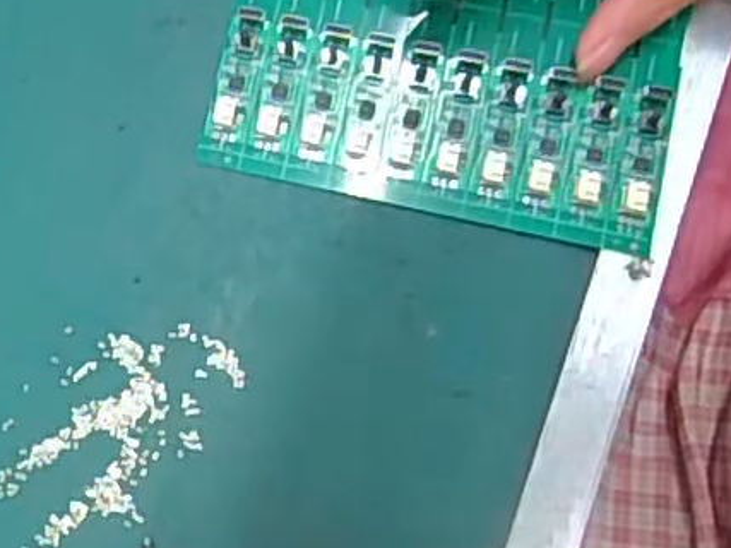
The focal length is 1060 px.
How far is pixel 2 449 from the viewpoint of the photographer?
1.021 ft

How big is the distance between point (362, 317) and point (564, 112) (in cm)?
8.9

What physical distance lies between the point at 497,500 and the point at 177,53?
0.170 meters

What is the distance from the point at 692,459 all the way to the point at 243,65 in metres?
0.267

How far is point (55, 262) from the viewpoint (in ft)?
1.058

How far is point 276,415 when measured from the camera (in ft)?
1.053

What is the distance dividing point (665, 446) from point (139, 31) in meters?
0.297

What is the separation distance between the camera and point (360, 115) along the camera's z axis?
335 mm

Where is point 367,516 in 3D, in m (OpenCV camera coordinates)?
(0.000, 0.071, 0.320)

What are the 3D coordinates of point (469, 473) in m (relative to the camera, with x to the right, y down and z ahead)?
(0.030, 0.059, 0.323)

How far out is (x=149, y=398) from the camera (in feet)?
1.041

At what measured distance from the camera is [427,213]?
0.332 meters

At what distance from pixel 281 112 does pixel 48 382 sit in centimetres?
11.1

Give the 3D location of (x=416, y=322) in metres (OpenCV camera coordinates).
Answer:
(0.015, 0.015, 0.328)

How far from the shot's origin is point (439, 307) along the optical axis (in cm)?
32.9

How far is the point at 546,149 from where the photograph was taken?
1.105 ft

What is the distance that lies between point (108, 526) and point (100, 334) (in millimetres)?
57

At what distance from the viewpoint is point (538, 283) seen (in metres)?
0.331
